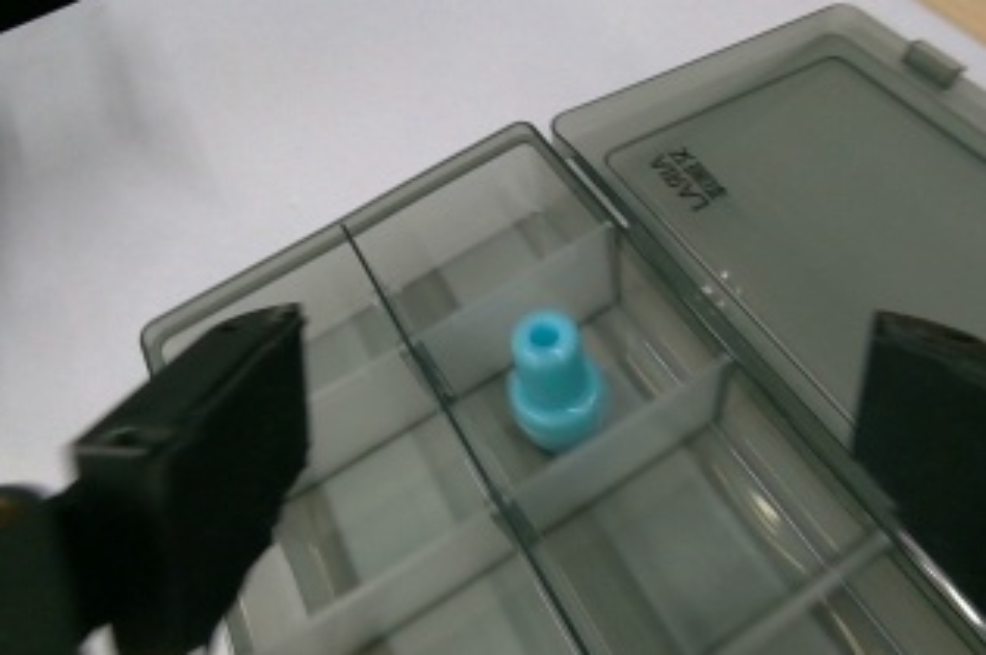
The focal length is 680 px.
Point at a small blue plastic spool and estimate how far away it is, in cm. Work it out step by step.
Location: (553, 385)
Edges: (510, 382), (600, 382)
Span in pixels = 600 - 510 = 90 px
Actual span ≈ 2.5 cm
Distance from the camera = focal length × actual span / span in pixels = 680 × 2.5 / 90 = 18.9 cm
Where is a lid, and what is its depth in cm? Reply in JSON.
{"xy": [853, 191], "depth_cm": 22.0}
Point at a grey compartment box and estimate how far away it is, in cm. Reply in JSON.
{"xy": [803, 188], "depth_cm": 22.3}
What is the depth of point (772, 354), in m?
0.195
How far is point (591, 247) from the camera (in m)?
0.189
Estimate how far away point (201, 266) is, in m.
0.257
